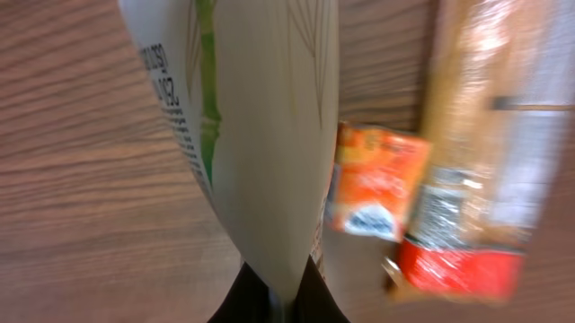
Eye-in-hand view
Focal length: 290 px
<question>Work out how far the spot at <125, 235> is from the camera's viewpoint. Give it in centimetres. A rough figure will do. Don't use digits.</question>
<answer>Twenty-three centimetres</answer>
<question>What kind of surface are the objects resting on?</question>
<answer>The objects are resting on a brown surface with a wood-grain appearance.</answer>
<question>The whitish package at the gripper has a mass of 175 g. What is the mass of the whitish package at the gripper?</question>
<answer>It is 175 g.</answer>
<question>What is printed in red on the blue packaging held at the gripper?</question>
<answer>The packaging at the gripper is not blue; it is whitish with a green stripe and dark printed characters.</answer>
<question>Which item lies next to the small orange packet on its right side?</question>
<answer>A longer, blurry package with tan, silvery and red areas lies to the right of the small orange packet.</answer>
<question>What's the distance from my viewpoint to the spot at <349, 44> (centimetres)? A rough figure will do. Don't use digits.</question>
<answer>Nineteen centimetres</answer>
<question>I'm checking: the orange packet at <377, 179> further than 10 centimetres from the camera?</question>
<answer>Yes</answer>
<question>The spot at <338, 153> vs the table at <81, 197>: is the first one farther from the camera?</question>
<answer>No</answer>
